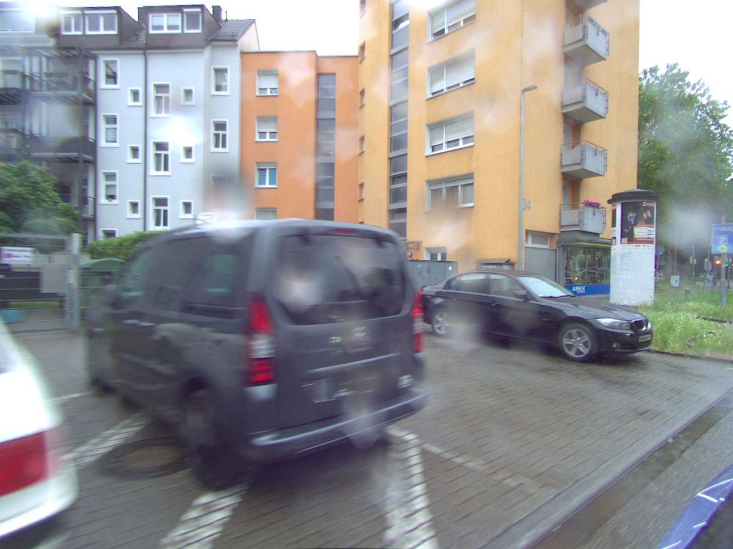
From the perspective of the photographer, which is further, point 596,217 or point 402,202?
point 402,202

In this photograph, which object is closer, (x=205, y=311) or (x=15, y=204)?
(x=205, y=311)

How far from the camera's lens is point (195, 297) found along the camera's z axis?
10.5 feet

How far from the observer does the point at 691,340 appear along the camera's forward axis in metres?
8.57

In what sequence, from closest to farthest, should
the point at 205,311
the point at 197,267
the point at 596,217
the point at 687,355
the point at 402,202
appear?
the point at 205,311, the point at 197,267, the point at 687,355, the point at 596,217, the point at 402,202

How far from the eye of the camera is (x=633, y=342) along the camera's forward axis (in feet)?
24.0

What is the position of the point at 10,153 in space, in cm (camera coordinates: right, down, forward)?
(-2000, -655, 2466)

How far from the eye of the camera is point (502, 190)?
65.4 feet

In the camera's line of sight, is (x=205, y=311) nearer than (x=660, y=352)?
Yes

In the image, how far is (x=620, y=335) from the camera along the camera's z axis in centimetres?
724

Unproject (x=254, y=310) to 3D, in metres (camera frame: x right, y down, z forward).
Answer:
(-0.68, 0.21, 2.73)

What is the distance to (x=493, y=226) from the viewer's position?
20.3 m

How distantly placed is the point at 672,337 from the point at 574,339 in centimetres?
282

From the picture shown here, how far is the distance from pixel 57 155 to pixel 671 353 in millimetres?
29133

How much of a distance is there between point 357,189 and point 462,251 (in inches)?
372

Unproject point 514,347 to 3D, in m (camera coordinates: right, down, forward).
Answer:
(2.69, 1.28, 8.41)

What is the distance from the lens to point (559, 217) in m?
21.6

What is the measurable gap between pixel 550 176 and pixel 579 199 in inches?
133

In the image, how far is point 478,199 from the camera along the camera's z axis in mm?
20864

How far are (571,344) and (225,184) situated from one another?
951 inches

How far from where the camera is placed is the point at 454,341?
8983mm

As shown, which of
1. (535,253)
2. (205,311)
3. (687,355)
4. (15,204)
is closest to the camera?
(205,311)

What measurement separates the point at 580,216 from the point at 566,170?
93.8 inches
